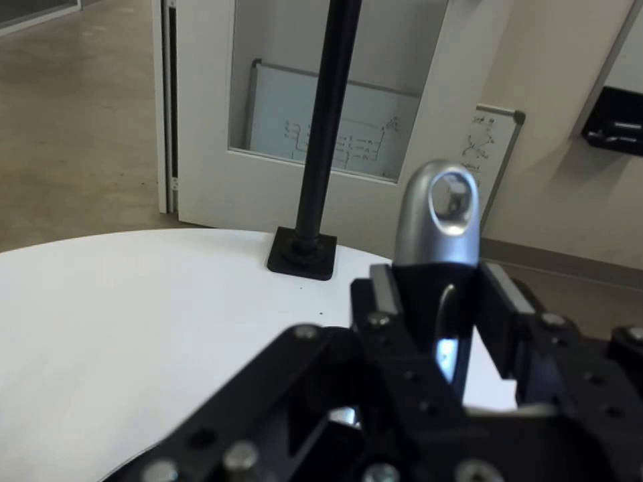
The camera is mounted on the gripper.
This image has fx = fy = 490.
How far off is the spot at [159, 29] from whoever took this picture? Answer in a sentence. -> The distance between the camera and the spot at [159, 29] comes out to 159 centimetres.
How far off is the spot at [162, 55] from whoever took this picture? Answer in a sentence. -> The distance between the camera and the spot at [162, 55] comes out to 163 centimetres.
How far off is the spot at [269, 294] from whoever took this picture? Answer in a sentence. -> The distance between the camera and the spot at [269, 294] comes out to 55 centimetres.
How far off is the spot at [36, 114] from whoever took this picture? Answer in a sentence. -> The distance between the camera and the spot at [36, 114] comes out to 253 centimetres.
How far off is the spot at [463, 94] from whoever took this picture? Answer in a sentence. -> The distance between the camera and the spot at [463, 94] comes out to 152 centimetres.
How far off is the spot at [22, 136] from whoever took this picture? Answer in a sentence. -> The distance between the camera and the spot at [22, 136] comes out to 233 centimetres.
